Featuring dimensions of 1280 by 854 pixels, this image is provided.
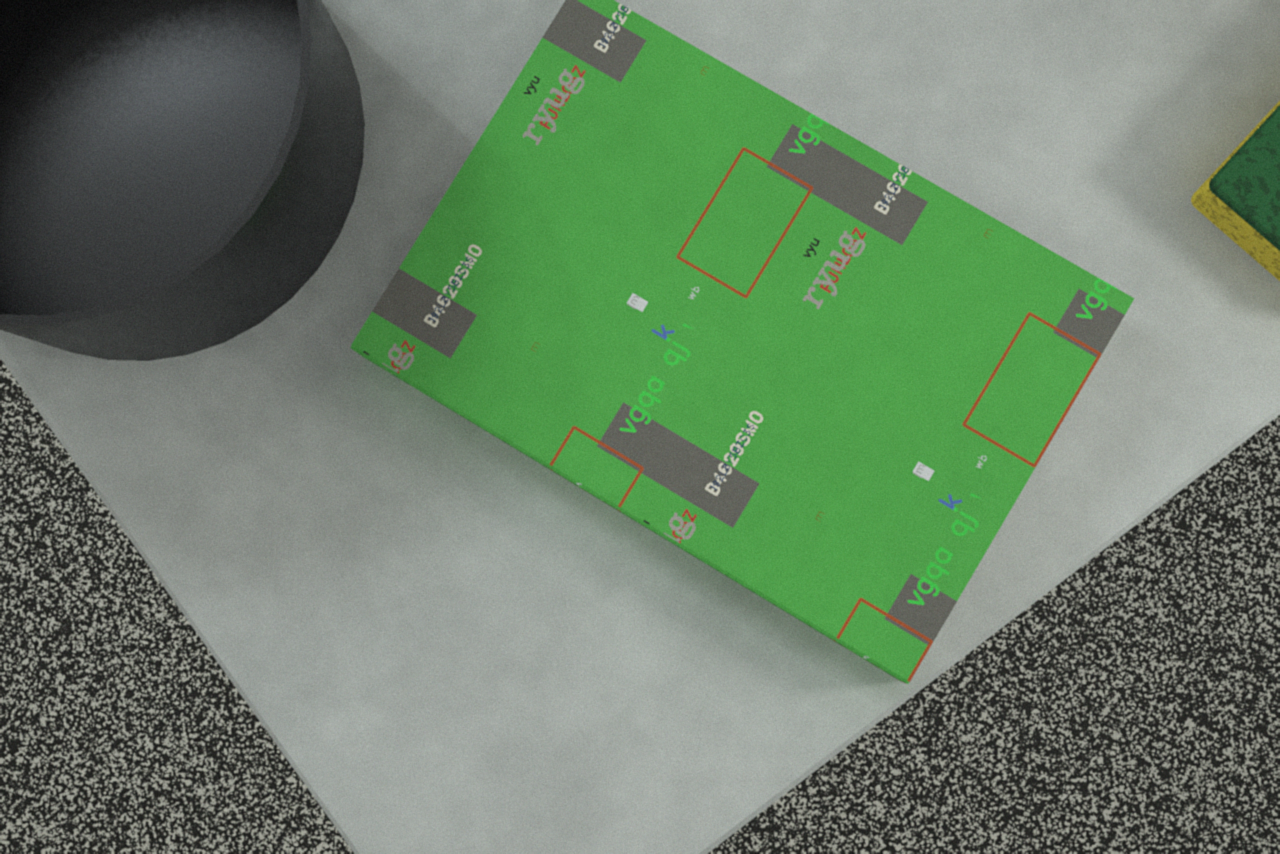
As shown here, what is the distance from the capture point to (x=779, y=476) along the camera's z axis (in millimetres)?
577

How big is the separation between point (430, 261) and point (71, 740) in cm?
89.4

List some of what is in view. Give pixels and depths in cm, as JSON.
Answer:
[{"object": "book", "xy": [743, 330], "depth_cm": 58.3}]

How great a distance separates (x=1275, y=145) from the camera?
1.895 feet

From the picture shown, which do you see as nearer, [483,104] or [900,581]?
[900,581]

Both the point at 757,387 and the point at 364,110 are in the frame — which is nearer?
the point at 757,387

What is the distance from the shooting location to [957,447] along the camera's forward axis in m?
0.58

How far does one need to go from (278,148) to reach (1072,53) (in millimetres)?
289

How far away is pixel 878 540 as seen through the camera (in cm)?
57.4

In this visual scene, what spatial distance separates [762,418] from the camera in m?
0.58

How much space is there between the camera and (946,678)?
132.0cm

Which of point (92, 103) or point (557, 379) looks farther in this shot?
point (92, 103)

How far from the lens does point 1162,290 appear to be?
1.977ft

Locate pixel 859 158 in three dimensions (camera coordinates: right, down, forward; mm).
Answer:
(76, -93, 587)

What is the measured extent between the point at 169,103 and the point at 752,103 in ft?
0.70

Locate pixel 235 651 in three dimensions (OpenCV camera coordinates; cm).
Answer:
(-14.3, 8.0, 60.2)

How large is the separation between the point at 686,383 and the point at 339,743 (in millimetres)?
176

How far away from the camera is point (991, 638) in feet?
4.33
